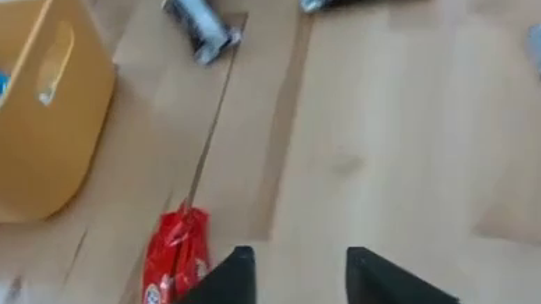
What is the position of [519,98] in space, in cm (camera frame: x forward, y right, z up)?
(22.2, 12.0, 2.6)

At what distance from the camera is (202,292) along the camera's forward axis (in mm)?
77

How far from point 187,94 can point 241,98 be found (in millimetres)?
35

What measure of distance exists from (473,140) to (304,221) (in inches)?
3.48

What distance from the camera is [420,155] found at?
0.217m

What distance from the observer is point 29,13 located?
277 millimetres

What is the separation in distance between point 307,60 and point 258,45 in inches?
1.36

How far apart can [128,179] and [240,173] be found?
0.208 ft

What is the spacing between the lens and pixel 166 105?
26.8 cm

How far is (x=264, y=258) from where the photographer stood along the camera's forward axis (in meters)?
0.204

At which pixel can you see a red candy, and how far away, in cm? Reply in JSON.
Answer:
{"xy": [176, 260], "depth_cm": 19.7}

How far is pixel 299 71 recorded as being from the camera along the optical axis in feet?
0.856

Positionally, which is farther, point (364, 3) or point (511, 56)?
point (364, 3)

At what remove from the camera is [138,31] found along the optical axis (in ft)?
1.018

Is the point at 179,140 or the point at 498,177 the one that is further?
the point at 179,140

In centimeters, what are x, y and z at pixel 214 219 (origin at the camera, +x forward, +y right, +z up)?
(22.0, -2.8, -3.3)

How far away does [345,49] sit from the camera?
263 mm

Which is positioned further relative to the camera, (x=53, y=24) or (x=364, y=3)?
(x=364, y=3)
